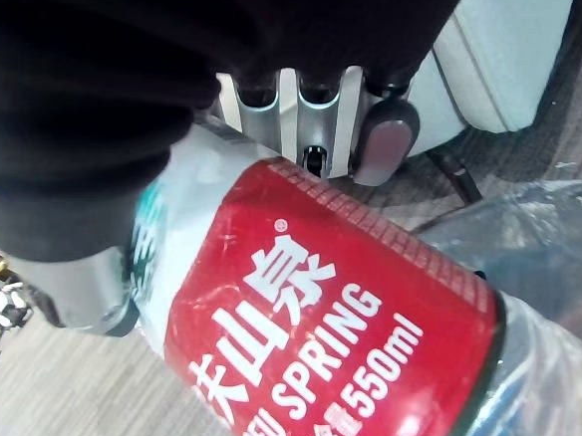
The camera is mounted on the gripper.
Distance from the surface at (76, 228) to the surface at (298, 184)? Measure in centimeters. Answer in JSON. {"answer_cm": 5.2}
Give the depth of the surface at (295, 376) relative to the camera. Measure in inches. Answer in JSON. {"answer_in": 2.5}
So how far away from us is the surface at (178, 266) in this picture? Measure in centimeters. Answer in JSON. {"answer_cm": 7.8}
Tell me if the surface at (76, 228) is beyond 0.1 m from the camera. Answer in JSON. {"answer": false}
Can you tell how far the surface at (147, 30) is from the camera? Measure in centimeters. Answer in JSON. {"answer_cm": 4.4}
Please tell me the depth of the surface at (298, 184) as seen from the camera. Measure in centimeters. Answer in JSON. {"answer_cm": 8.2}
